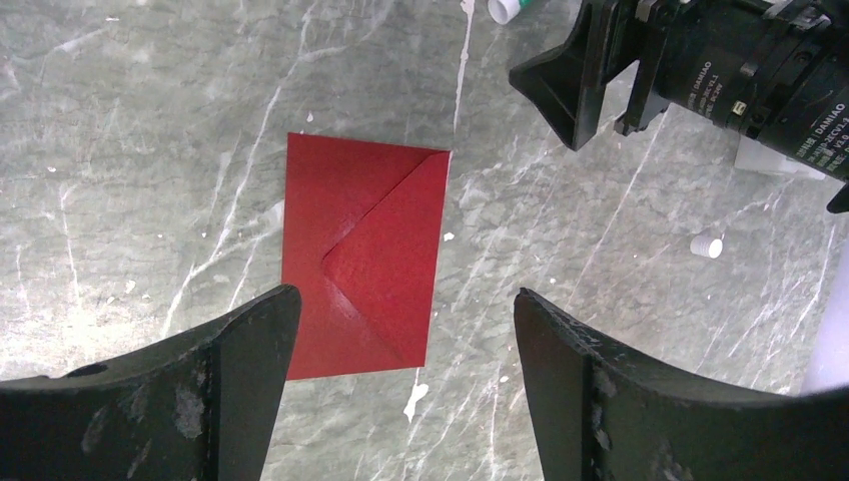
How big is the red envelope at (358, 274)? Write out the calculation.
True size ≈ 16.4 cm
Endpoints: (351, 372), (369, 143)
Size in pixels = √((369 − 351)² + (372 − 143)²) = 230 px
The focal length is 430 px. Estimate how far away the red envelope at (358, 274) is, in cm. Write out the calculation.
Distance = focal length × true size ÷ size in pixels = 430 × 16.4 ÷ 230 = 30.7 cm
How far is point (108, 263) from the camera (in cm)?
24.2
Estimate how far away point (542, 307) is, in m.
0.120
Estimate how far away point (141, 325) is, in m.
0.255
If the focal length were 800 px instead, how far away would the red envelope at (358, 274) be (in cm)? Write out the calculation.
Distance = focal length × true size ÷ size in pixels = 800 × 16.4 ÷ 230 = 57.0 cm
